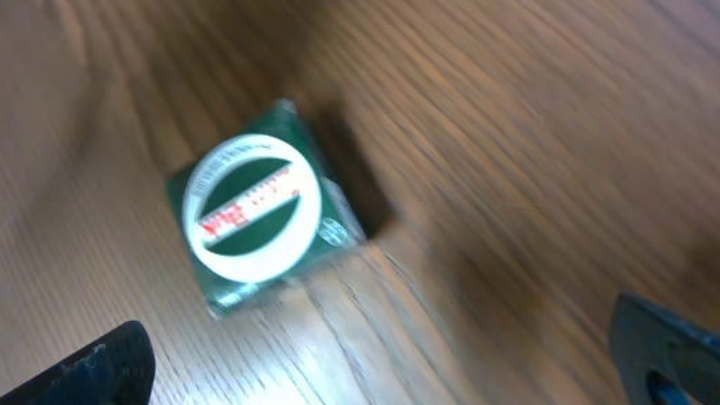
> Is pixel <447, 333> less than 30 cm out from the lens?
Yes
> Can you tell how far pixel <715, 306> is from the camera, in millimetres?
146 mm
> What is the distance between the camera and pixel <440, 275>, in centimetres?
17.3 cm
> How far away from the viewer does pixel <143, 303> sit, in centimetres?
20.7 cm
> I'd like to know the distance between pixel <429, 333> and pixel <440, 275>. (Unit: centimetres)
2.2 cm
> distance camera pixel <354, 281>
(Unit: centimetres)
18.2 cm
